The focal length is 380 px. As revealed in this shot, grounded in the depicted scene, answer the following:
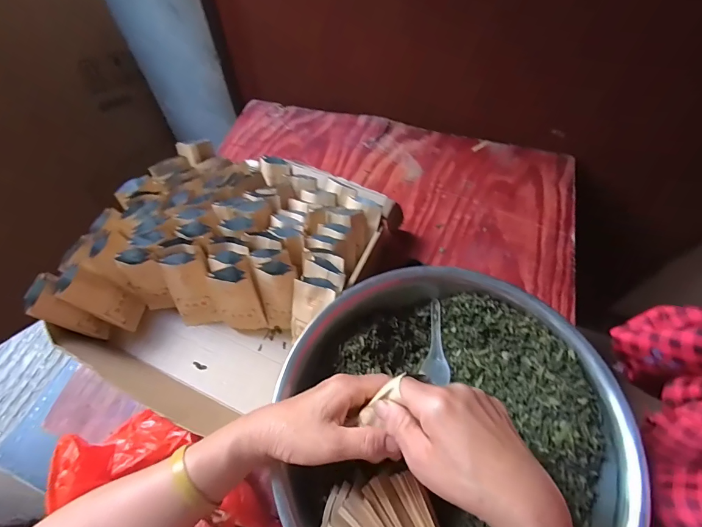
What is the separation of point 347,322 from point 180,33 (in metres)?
0.72

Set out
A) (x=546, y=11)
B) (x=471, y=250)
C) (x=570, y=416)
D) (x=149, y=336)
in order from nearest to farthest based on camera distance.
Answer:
(x=570, y=416) < (x=149, y=336) < (x=471, y=250) < (x=546, y=11)

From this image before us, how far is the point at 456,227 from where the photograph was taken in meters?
0.59

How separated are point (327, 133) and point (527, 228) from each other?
38.0cm

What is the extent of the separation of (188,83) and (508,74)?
677 millimetres

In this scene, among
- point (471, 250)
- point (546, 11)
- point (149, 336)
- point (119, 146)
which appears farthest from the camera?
point (119, 146)

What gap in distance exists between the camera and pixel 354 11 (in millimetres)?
700

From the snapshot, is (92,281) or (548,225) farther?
(548,225)

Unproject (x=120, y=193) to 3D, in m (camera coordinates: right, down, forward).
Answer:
(-0.296, -0.090, 0.490)

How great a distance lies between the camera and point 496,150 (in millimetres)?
670

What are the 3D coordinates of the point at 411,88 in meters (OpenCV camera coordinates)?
(0.119, -0.347, 0.759)

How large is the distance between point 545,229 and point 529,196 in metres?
0.06

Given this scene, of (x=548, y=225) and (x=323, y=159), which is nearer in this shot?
(x=548, y=225)

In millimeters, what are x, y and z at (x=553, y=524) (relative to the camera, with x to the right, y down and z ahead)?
(124, 160, 235)

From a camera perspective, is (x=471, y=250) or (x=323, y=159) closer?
(x=471, y=250)

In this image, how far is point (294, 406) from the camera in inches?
12.73

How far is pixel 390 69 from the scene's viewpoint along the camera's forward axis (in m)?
0.75

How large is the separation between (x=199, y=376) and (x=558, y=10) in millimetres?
806

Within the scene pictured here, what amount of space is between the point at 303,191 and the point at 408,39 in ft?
1.41

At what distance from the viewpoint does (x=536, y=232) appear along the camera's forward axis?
1.909 feet

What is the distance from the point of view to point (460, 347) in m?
0.45

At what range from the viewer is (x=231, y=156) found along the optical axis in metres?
0.67

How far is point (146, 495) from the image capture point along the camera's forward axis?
302 millimetres
